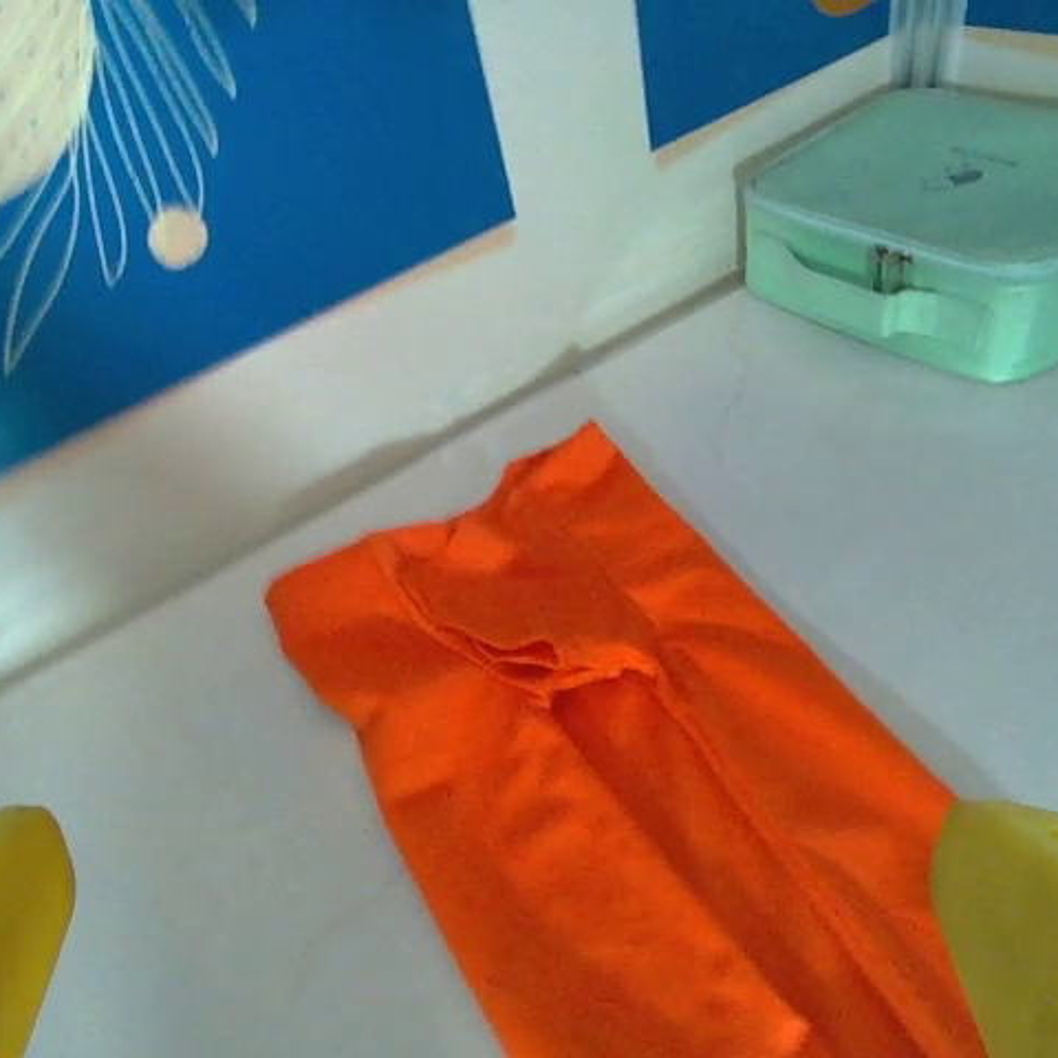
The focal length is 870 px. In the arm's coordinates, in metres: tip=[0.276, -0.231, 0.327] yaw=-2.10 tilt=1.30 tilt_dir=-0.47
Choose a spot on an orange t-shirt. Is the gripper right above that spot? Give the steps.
Orange t-shirt: at (666, 838)
Going straight down, the gripper lands: below the picture
Error right in the picture ≈ 0.017 m
Error up in the picture ≈ 0.161 m
Picture right, in the arm's axes = (cos(yaw), sin(yaw)) = (cos(-2.10), sin(-2.10)) = (-0.505, -0.863)
Picture up, in the arm's axes = (-sin(yaw), cos(yaw)) = (0.863, -0.505)
Move = error right × picture right + error up × picture up = 0.017 × (-0.505, -0.863) + 0.161 × (0.863, -0.505) = (0.130, -0.096) m
Target = tip + move = (0.276, -0.231) + (0.130, -0.096) = (0.406, -0.327) m
Length of the move = √(0.130² + (-0.096)²) = 0.162 m
Lined up (within 0.02 m)? 0.162 ≥ 0.02, so no
